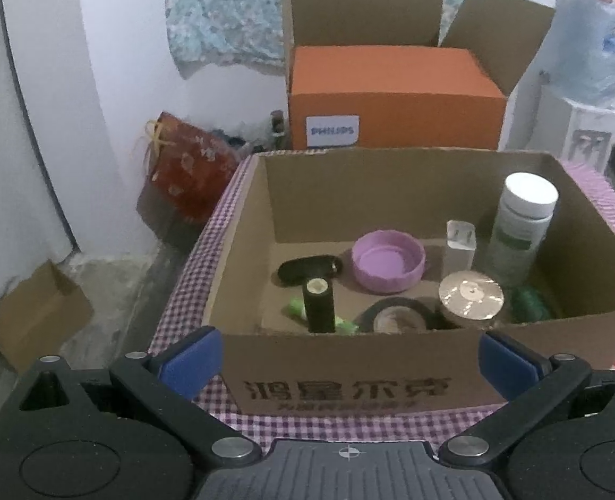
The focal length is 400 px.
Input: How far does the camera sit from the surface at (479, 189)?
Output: Somewhere near 388 millimetres.
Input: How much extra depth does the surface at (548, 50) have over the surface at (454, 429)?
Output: Looks like 924 millimetres.
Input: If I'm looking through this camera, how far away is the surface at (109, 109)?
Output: I'd estimate 920 millimetres.
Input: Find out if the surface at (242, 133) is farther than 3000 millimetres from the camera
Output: No.
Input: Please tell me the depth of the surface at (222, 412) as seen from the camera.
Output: About 297 millimetres from the camera.
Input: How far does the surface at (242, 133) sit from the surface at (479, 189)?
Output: I'd say 1256 millimetres.
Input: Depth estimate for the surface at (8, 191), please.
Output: It's roughly 918 millimetres from the lens.
